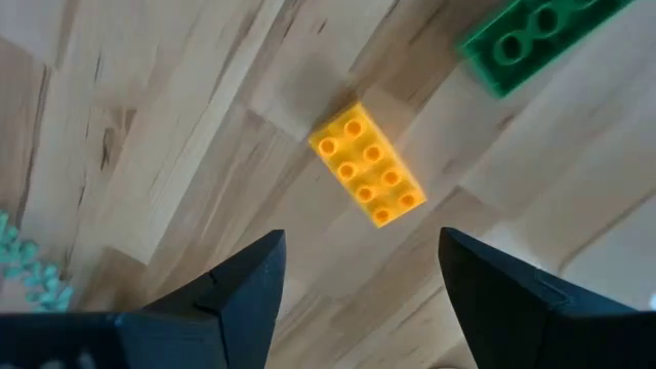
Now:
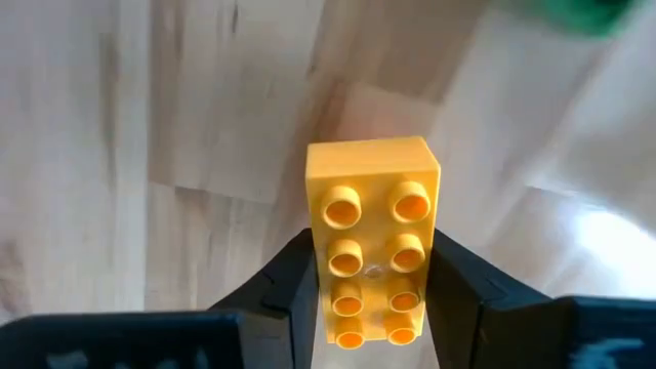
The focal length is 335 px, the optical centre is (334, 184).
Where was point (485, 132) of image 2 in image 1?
[439, 139]
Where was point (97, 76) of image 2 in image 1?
[236, 30]
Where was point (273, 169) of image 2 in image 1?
[309, 118]
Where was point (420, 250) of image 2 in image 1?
moved
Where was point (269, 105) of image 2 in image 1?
[321, 79]
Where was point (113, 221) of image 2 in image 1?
[199, 118]
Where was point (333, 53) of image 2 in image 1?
[367, 63]
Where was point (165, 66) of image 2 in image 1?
[274, 38]
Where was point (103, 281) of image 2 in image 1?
[172, 157]
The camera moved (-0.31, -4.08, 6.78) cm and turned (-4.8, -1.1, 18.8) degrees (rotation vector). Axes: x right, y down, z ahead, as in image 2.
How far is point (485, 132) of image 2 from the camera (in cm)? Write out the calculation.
Same point in image 1: (439, 139)
Lens distortion: small
With the camera's turn undone = (439, 139) rotated by (4.8, 1.1, -18.8) degrees = (423, 77)
Parallax in x = 423 - 485 = -62 px
Pixels from centre = 423 - 334 = 89 px
Depth = (focal length * move right - pixels from centre * move ahead) / parallax = (335 * (-0.31) - 89 * 6.78) / (-62) = (-103.85 - 603.42) / (-62) = -707.27 / (-62) = 11.4 cm
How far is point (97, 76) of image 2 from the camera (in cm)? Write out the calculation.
Same point in image 1: (236, 30)
Lens distortion: small
With the camera's turn undone = (236, 30) rotated by (4.8, 1.1, -18.8) degrees = (189, 37)
Parallax in x = 189 - 97 = 92 px
Pixels from centre = 189 - 334 = -145 px
Depth = (focal length * move right - pixels from centre * move ahead) / parallax = (335 * (-0.31) - (-145) * 6.78) / 92 = (-103.85 - (-983.1)) / 92 = 879.25 / 92 = 9.6 cm
